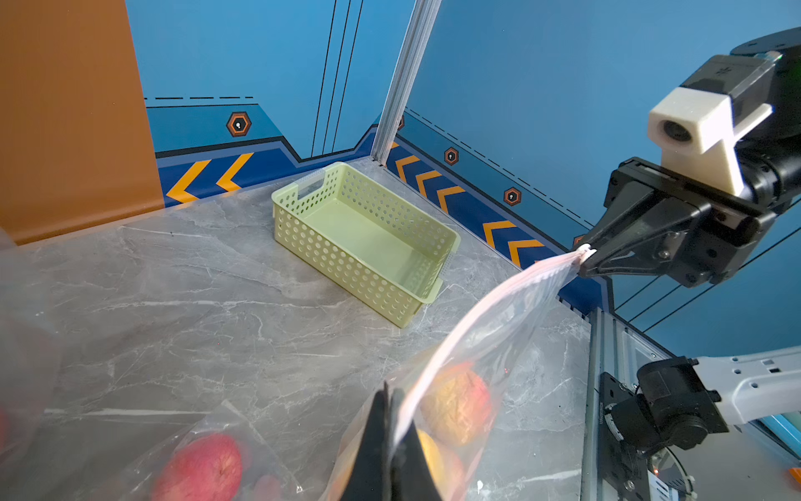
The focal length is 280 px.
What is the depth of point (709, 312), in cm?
58.8
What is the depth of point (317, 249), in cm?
45.0
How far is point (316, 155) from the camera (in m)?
0.717
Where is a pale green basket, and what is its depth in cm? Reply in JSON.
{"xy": [351, 228], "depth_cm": 58.6}
